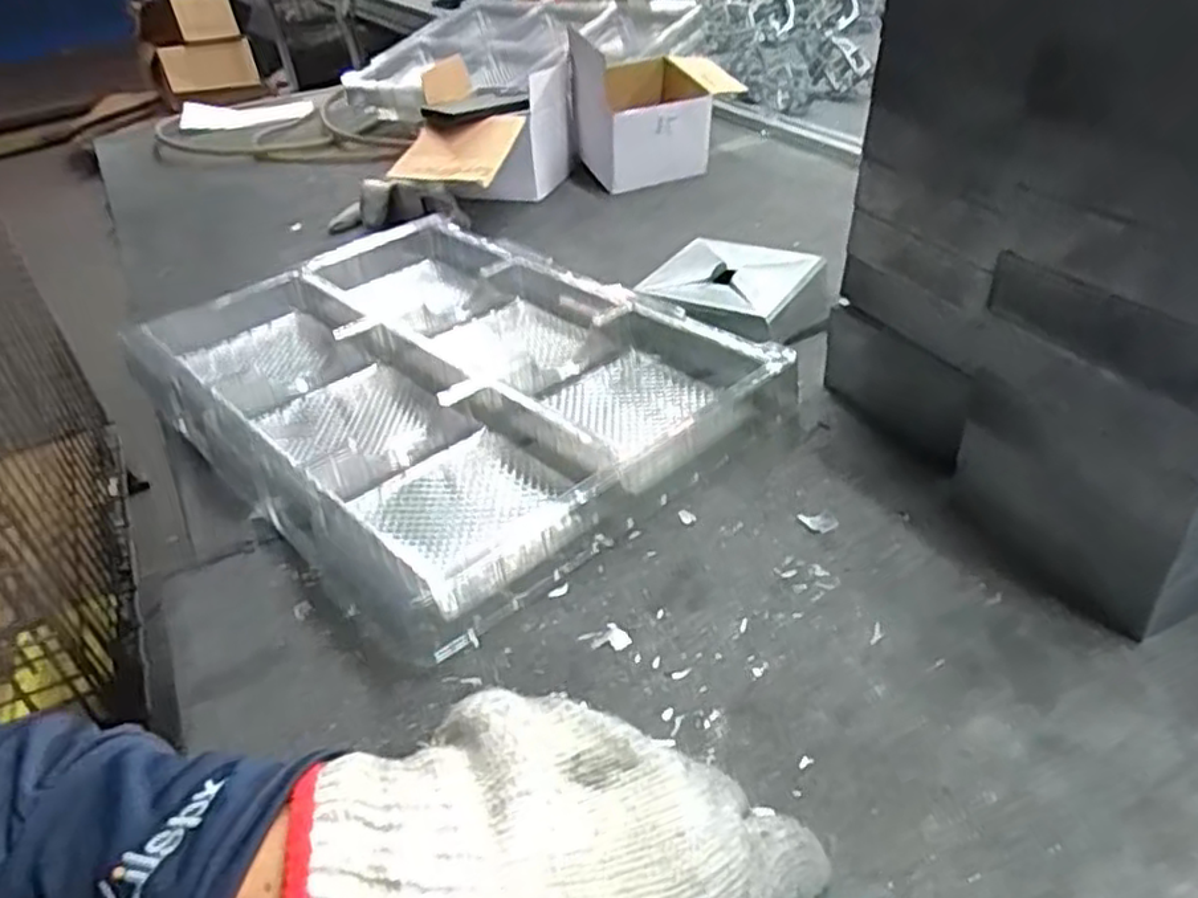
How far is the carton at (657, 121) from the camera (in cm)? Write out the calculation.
Edge pixels: (572, 89), (745, 89)
Real size ≈ 20.7 cm
Apparent size = 745 − 572 = 173 px
Focal length ≈ 840 px
Distance = focal length × real size / apparent size = 840 × 20.7 / 173 = 100.5 cm
